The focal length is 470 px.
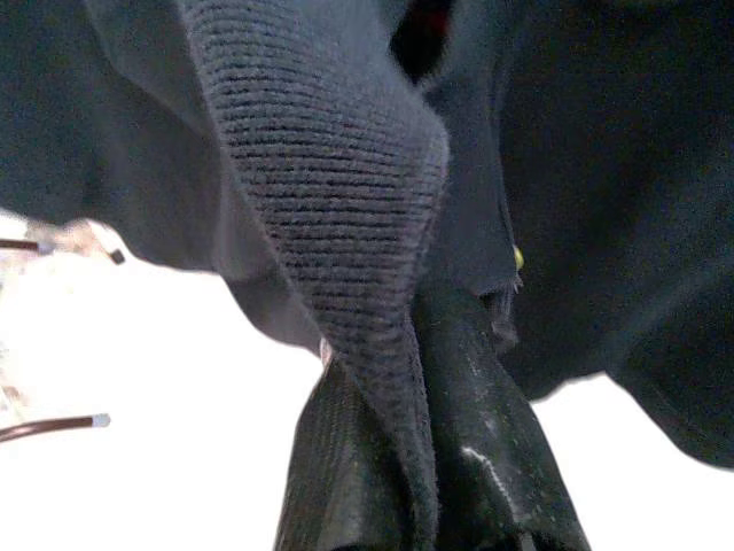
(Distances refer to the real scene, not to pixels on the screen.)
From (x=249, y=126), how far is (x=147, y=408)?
86.5 centimetres

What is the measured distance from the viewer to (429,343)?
0.07 m

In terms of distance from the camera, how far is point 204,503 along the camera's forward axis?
0.73 metres

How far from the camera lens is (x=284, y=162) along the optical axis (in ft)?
0.20

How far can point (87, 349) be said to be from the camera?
2.805 feet

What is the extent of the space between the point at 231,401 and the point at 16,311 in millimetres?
479

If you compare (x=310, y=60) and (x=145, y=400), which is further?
(x=145, y=400)

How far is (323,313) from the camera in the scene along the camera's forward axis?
58 mm

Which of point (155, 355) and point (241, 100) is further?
point (155, 355)

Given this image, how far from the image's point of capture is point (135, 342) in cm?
86.4

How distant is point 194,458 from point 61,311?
413mm

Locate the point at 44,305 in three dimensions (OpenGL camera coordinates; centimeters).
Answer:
(-64.5, -5.9, -90.4)

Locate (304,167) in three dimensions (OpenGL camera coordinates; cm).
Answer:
(-0.9, 1.4, -6.1)

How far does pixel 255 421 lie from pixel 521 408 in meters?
0.80

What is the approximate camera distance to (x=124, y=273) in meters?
0.95

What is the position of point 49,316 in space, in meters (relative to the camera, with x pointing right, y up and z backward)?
(-0.625, -0.078, -0.892)

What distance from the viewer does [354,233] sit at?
6.0cm

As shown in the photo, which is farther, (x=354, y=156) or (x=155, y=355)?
(x=155, y=355)

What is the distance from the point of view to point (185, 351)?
854mm

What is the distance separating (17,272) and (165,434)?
499mm
